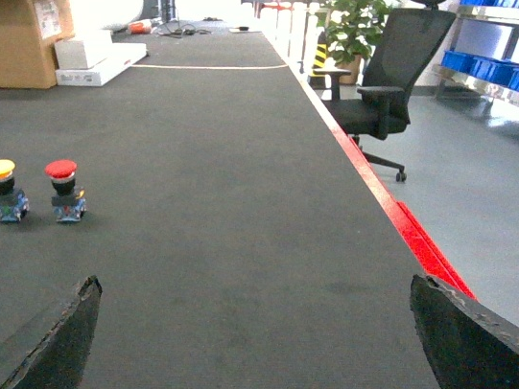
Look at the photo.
On which side, left or right, of the fingers is the dark conveyor belt? Format: JSON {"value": "right"}
Going 10 cm along the direction the fingers point: short of the dark conveyor belt still? Format: JSON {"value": true}
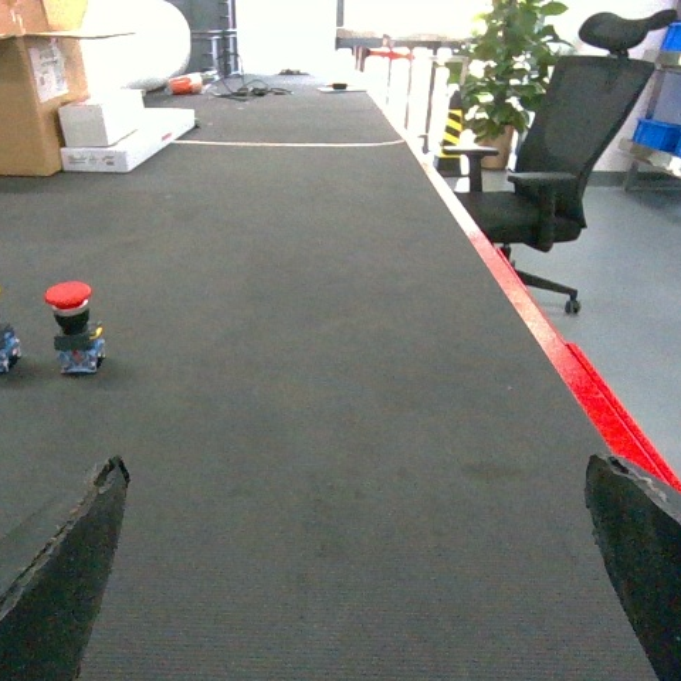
On which side, left or right, of the fingers is the dark conveyor belt? Format: JSON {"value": "right"}
Going 60 cm along the direction the fingers point: short of the dark conveyor belt still? Format: JSON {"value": false}
